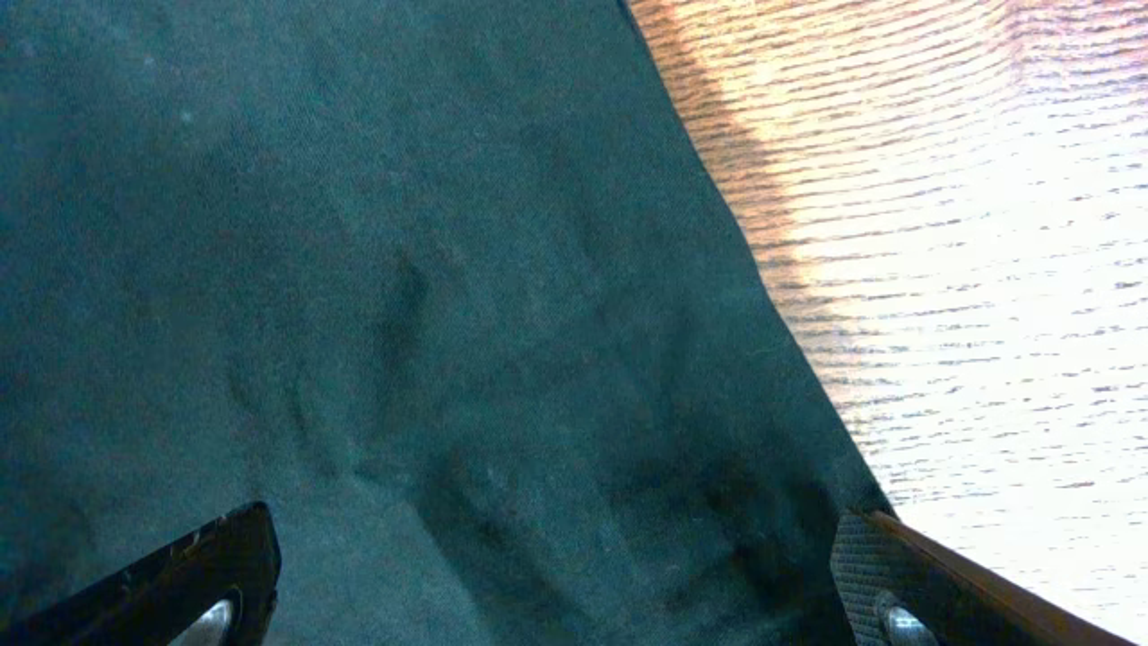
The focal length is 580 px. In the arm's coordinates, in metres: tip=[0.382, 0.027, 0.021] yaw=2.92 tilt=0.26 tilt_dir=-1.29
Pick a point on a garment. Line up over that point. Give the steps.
Garment: at (361, 270)
Going straight down, the gripper lands at: (586, 453)
Error right in the image ≈ -0.049 m
Error up in the image ≈ 0.038 m
Image right, in the arm's axes = (cos(yaw), sin(yaw)) = (cos(2.92), sin(2.92)) = (-0.976, 0.220)
Image up, in the arm's axes = (-sin(yaw), cos(yaw)) = (-0.220, -0.976)
Move = error right × image right + error up × image up = -0.049 × (-0.976, 0.220) + 0.038 × (-0.220, -0.976) = (0.039, -0.048) m
New position = tip + move = (0.382, 0.027) + (0.039, -0.048) = (0.421, -0.021) m
Distance to move = √(0.039² + (-0.048)²) = 0.062 m
Lined up already (within 0.02 m)? 0.062 ≥ 0.02, so no
